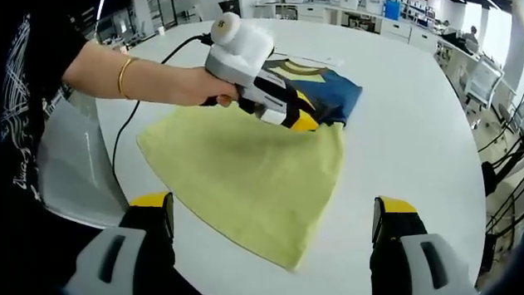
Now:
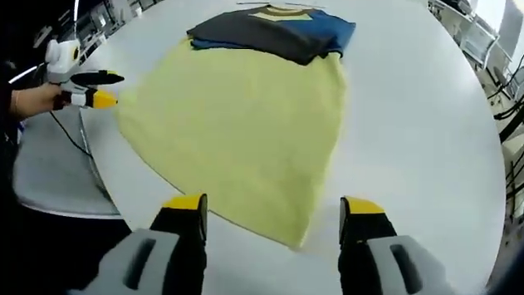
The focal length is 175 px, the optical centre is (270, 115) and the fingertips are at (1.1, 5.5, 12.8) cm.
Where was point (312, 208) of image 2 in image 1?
[305, 245]
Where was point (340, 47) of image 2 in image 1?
[345, 117]
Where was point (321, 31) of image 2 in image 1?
[330, 97]
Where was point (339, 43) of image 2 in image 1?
[344, 112]
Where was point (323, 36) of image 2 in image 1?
[331, 102]
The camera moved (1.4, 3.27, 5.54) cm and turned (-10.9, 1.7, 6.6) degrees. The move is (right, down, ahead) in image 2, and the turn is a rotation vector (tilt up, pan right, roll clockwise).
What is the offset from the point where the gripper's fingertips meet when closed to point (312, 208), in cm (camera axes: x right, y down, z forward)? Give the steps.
Same point in image 1: (305, 245)
Lens distortion: too large to triangulate
Depth ~ 11.9 cm
Right of the camera ~ 3.2 cm
Down from the camera ~ 7.2 cm
From the fingertips = (right, down, depth) - fingertips = (3.2, 7.2, 11.9) - (1.1, 5.5, 12.8) = (2.1, 1.7, -0.9) cm
Between the fingers? maybe
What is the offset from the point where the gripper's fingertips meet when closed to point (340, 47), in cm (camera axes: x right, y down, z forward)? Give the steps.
Same point in image 1: (345, 117)
Lens distortion: too large to triangulate
Depth ~ 23.1 cm
Right of the camera ~ 10.3 cm
Down from the camera ~ -10.0 cm
From the fingertips = (right, down, depth) - fingertips = (10.3, -10.0, 23.1) - (1.1, 5.5, 12.8) = (9.2, -15.5, 10.3) cm
Between the fingers? no
